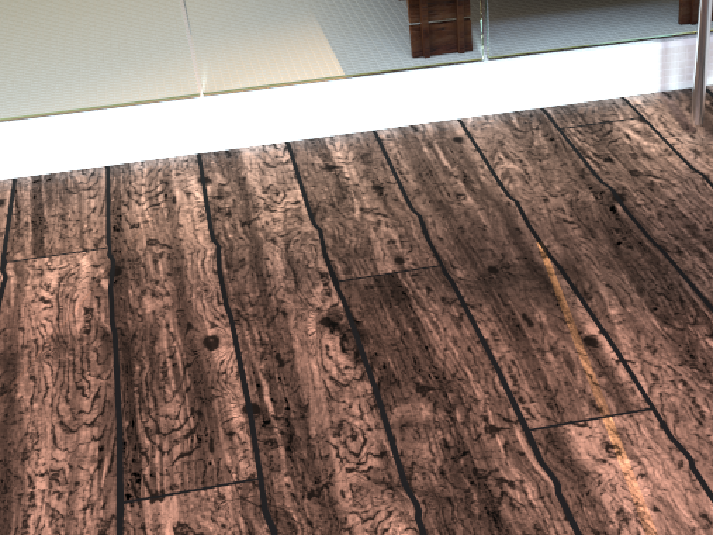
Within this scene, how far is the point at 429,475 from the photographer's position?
1.87 m

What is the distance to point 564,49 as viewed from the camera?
315 centimetres

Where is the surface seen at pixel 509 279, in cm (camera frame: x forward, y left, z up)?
(239, -29, -2)

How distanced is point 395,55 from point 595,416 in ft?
4.44

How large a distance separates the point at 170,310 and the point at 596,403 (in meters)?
0.86

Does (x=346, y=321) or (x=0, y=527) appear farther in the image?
(x=346, y=321)

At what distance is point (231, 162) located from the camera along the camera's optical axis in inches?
119

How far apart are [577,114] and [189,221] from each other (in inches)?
39.8

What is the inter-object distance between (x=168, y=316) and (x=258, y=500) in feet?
2.02

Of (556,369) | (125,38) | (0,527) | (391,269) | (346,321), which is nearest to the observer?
(0,527)

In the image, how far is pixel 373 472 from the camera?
1896 millimetres

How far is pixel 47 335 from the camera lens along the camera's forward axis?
2.36 metres

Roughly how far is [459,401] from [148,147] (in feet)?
4.28

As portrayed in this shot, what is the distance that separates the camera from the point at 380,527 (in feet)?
5.84

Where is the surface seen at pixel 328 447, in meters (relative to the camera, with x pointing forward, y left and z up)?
(1.97, 0.05, -0.28)

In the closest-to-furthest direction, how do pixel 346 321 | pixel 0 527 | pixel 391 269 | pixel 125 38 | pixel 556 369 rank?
pixel 0 527 → pixel 556 369 → pixel 346 321 → pixel 391 269 → pixel 125 38

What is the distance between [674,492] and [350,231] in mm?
1059

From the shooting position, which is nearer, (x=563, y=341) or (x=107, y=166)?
(x=563, y=341)

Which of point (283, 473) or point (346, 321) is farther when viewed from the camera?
point (346, 321)

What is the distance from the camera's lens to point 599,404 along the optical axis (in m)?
1.99

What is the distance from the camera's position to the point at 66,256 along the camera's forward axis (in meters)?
2.65

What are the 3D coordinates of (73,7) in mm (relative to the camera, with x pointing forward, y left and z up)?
(2895, 615, 562)

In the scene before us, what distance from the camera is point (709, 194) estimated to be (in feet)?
8.67
